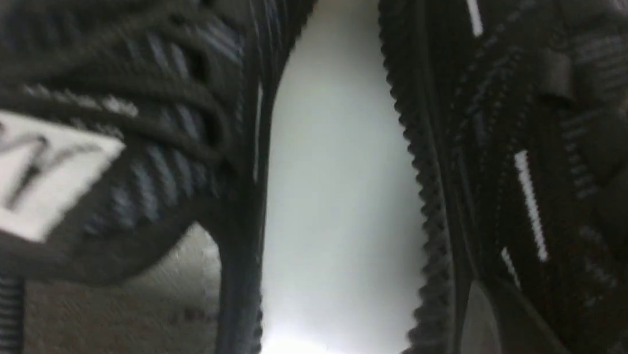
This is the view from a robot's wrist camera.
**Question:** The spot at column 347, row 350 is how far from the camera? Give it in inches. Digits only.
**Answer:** 7.9

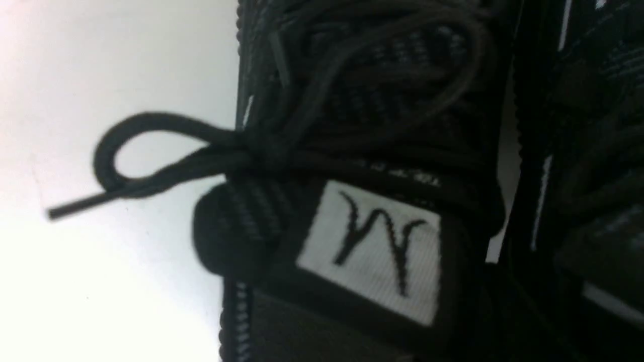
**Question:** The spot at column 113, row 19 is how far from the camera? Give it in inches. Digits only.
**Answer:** 7.1

